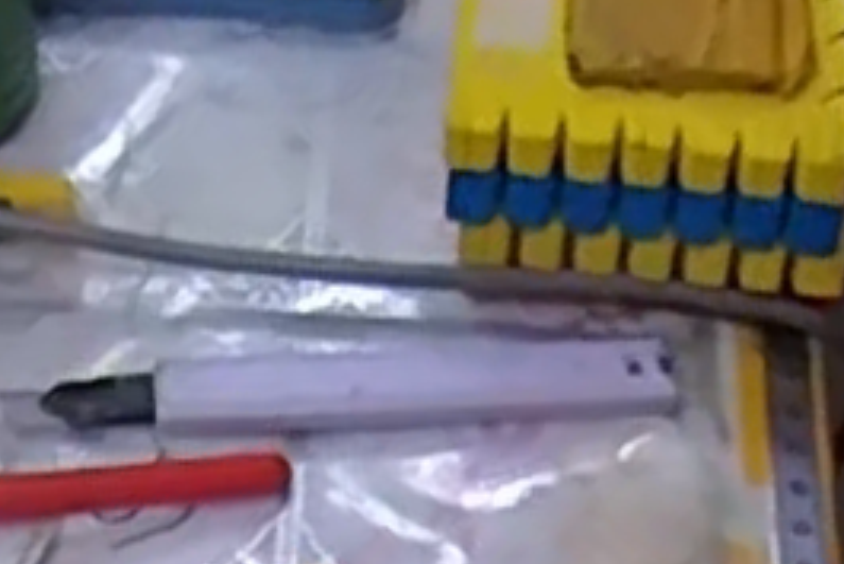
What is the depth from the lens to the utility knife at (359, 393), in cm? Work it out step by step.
Edge pixels: (35, 405), (675, 368)
Actual size across the line of sight: about 12.8 cm
Size in pixels = sqrt((675 - 35)^2 + (405 - 368)^2) = 641 px
Focal length: about 2050 px
Distance from the camera = focal length * actual size / size in pixels = 2050 * 12.8 / 641 = 40.9 cm
